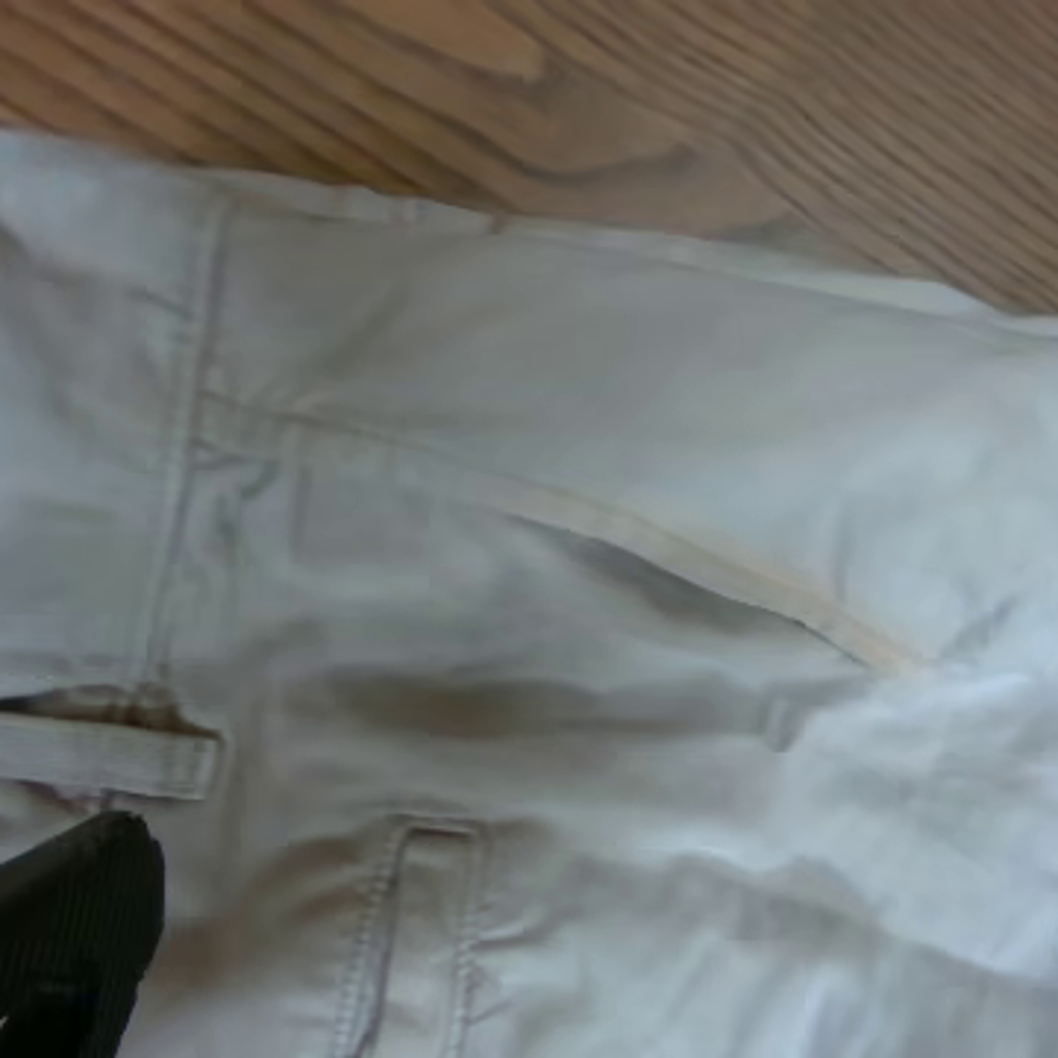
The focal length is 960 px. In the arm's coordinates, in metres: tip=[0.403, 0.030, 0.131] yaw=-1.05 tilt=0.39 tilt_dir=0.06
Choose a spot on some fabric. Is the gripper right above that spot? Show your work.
Fabric: at (621, 598)
Where the gripper would land: (515, 616)
Offset right in the picture ≈ 0.025 m
Offset up in the picture ≈ 0.004 m
Picture right, in the arm's axes = (cos(yaw), sin(yaw)) = (cos(-1.05), sin(-1.05)) = (0.498, -0.867)
Picture up, in the arm's axes = (-sin(yaw), cos(yaw)) = (0.867, 0.498)
Move = offset right · picture right + offset up · picture up = 0.025 · (0.498, -0.867) + 0.004 · (0.867, 0.498) = (0.016, -0.020) m
New position = tip + move = (0.403, 0.030) + (0.016, -0.020) = (0.419, 0.010) m
Distance to move = √(0.016² + (-0.020)²) = 0.026 m
Lined up (within 0.02 m)? 0.026 ≥ 0.02, so no
